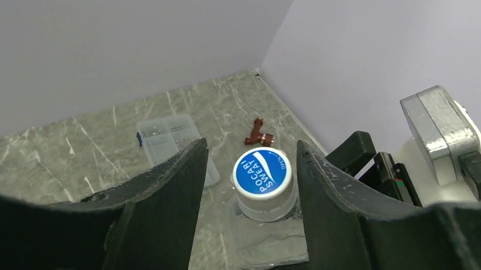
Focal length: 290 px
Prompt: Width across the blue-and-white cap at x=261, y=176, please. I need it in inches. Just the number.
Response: 1.1

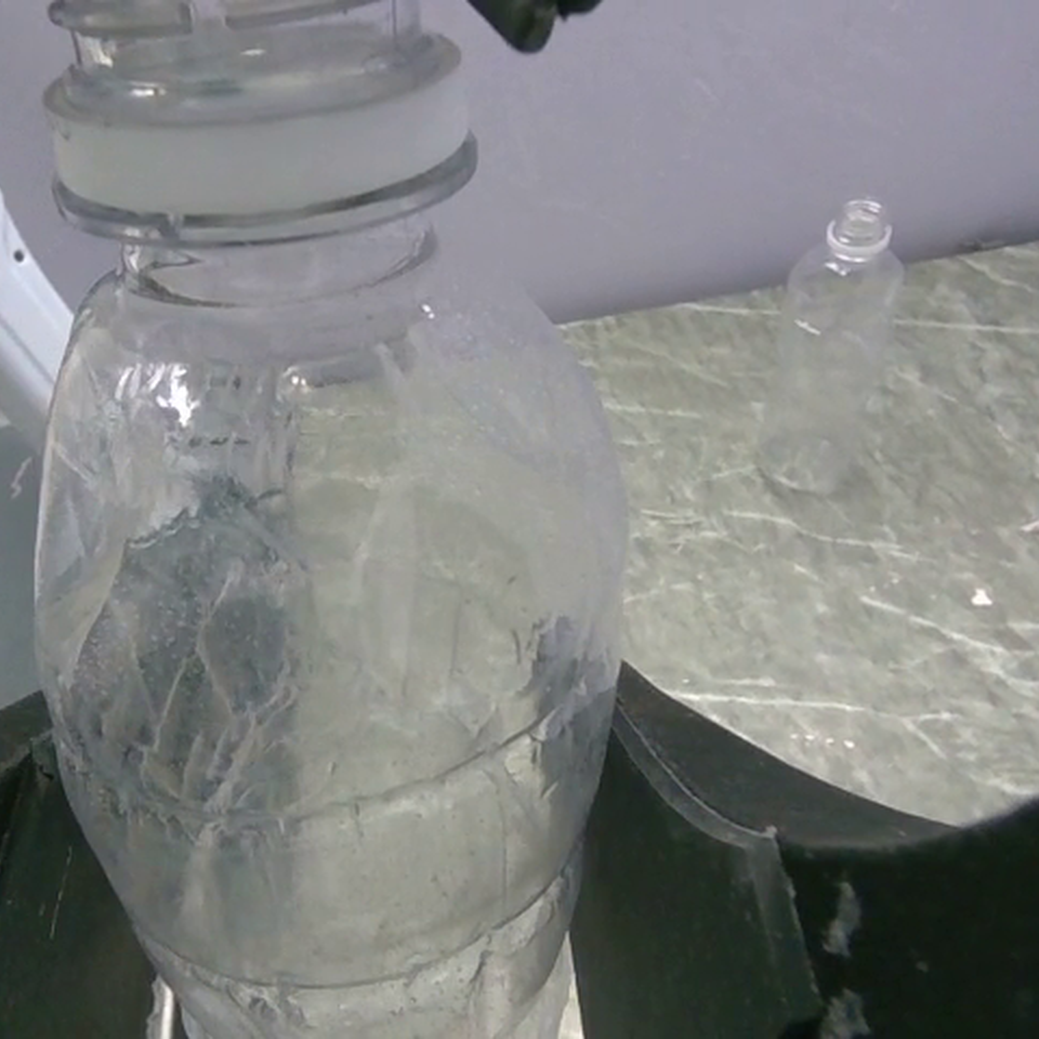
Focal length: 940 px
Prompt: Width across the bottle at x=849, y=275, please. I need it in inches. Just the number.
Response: 2.4

